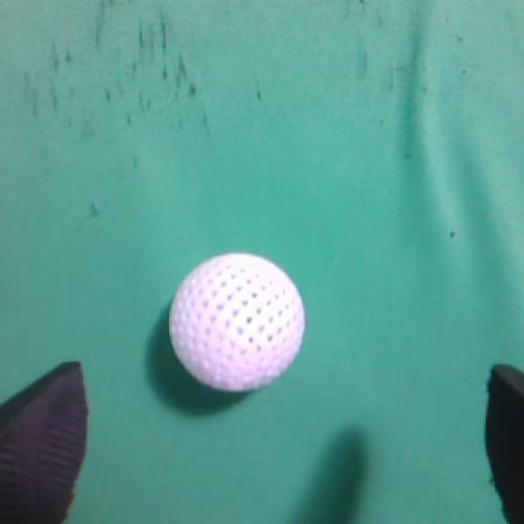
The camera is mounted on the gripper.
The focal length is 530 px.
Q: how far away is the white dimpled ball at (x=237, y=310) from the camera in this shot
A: Roughly 0.144 m from the viewpoint.
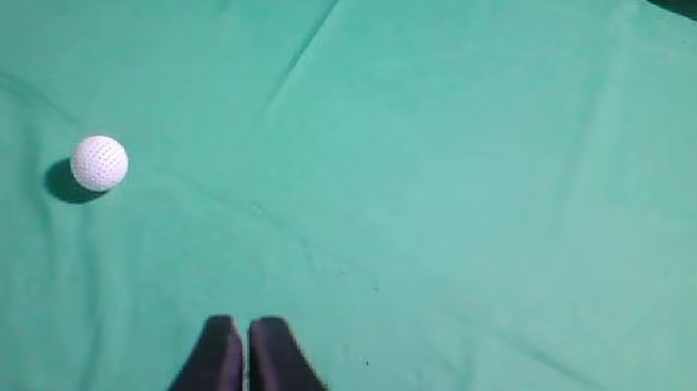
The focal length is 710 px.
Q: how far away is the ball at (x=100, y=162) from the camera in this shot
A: Roughly 0.504 m from the viewpoint.
